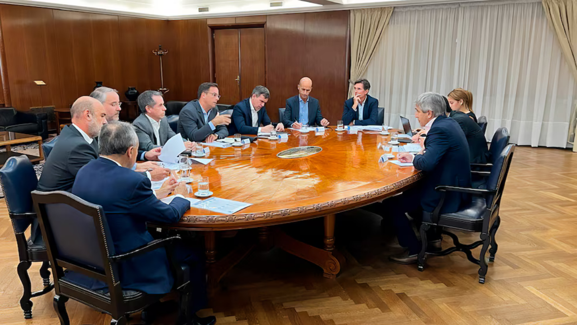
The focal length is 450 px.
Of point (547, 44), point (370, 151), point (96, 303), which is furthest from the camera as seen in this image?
point (547, 44)

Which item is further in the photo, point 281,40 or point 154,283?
point 281,40

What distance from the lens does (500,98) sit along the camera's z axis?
336 inches

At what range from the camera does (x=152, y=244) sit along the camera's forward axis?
2162 millimetres

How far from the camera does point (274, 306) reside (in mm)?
2918

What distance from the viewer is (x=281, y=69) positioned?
410 inches

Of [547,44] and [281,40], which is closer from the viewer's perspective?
[547,44]

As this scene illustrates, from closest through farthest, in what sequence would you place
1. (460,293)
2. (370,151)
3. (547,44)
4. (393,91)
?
(460,293) < (370,151) < (547,44) < (393,91)

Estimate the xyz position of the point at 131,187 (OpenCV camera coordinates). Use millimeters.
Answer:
(-747, 117, 2129)

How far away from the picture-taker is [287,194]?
279 cm

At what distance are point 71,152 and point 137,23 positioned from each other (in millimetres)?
9160

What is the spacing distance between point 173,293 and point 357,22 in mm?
8106

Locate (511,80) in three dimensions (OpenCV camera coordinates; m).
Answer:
(4.21, -1.55, 8.43)

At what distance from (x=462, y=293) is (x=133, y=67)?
1002 cm

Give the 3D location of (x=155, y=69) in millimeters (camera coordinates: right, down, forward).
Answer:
(-3454, -2410, 11617)

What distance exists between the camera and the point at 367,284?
3225 mm

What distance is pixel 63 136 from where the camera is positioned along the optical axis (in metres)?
2.86

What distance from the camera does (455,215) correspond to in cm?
329

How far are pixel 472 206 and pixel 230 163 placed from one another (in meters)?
1.92

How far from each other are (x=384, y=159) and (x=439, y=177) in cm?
52

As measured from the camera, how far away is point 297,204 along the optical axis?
102 inches

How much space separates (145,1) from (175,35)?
1.04 metres

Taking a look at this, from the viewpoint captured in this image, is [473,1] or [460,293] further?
[473,1]
